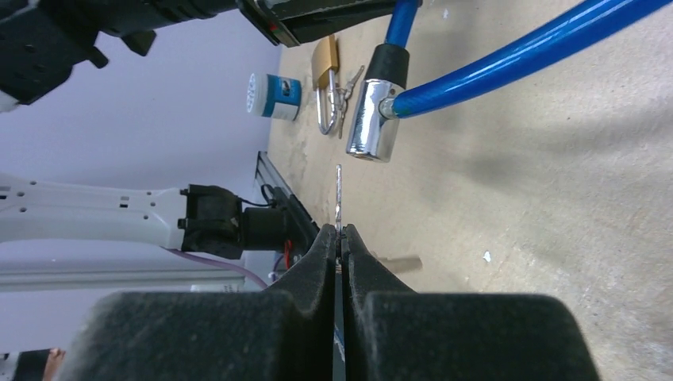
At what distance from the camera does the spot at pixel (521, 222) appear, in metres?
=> ~0.175 metres
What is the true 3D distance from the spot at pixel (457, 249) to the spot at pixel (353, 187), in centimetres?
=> ~15.2 centimetres
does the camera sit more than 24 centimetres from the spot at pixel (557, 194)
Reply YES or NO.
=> NO
